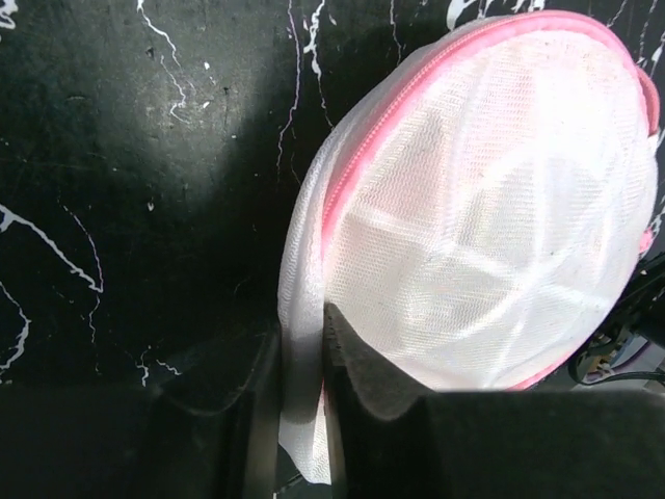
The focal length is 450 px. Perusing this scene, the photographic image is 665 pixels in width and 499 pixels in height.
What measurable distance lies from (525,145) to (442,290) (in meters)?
0.05

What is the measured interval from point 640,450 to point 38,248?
0.12 m

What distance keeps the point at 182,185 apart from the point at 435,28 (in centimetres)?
9.2

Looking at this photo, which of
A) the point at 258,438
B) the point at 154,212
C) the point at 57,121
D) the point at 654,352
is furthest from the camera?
the point at 654,352

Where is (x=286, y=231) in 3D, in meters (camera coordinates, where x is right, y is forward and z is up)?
(-0.015, 0.144, 0.006)

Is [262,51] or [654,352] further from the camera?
[654,352]

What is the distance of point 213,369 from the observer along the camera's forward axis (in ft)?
0.28

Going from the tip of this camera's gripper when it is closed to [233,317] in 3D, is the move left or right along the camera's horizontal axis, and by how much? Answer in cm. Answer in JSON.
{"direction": "left", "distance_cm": 2.3}

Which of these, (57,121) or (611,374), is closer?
(57,121)

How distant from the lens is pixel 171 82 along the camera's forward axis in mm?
103

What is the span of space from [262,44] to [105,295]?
0.254 ft

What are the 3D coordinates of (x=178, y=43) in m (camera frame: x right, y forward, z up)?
(-0.035, 0.100, 0.047)

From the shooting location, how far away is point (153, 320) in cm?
13.0

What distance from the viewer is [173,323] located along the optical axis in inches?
5.31

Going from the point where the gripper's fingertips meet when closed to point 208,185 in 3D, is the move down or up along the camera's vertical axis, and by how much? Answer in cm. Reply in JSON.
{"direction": "up", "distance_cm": 3.6}

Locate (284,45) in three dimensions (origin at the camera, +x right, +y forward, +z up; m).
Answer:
(-0.013, 0.115, 0.052)

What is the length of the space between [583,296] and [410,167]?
0.379ft

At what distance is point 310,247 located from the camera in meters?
0.12

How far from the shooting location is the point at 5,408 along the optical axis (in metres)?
0.03

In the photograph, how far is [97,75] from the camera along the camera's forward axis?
93 mm

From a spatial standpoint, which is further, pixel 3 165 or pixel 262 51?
pixel 262 51

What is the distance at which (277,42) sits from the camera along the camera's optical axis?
0.11 meters

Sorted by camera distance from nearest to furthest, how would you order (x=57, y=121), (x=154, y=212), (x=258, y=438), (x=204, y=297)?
(x=258, y=438), (x=57, y=121), (x=154, y=212), (x=204, y=297)

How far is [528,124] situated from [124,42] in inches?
4.51

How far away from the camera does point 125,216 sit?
11.1 cm

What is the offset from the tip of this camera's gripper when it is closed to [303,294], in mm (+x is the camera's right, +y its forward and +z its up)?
(3, -33, 7)

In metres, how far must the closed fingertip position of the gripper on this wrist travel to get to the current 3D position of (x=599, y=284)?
0.13
